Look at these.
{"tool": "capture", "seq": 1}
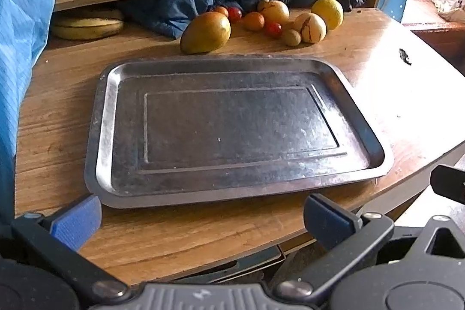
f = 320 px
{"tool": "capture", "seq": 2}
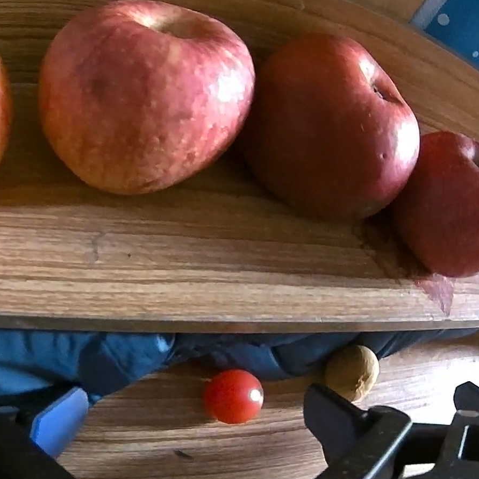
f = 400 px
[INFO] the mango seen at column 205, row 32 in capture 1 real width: 50 mm
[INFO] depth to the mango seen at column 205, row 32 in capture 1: 396 mm
